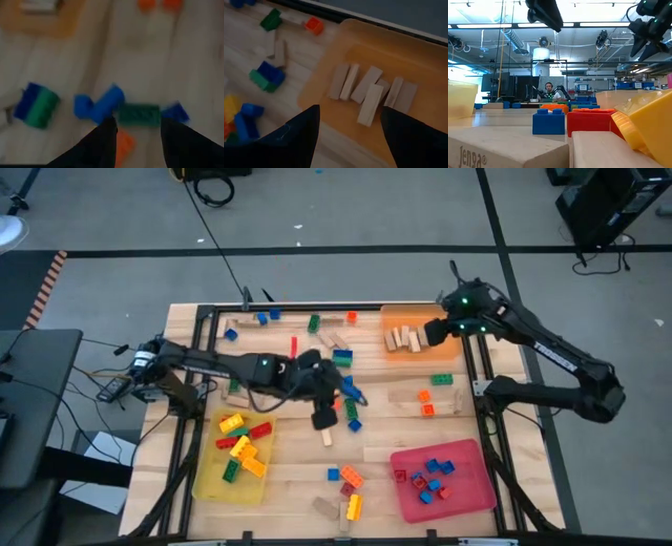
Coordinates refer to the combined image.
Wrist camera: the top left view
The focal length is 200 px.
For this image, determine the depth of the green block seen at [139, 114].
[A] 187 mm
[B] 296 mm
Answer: [B]
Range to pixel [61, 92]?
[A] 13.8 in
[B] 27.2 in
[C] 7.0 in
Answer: [A]
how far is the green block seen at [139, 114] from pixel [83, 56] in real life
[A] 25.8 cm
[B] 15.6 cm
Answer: [B]
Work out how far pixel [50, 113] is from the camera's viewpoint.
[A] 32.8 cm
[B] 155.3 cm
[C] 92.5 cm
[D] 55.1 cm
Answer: [A]
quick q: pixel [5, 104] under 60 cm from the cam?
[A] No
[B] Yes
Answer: [B]
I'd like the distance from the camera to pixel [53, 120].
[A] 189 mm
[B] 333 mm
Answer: [B]
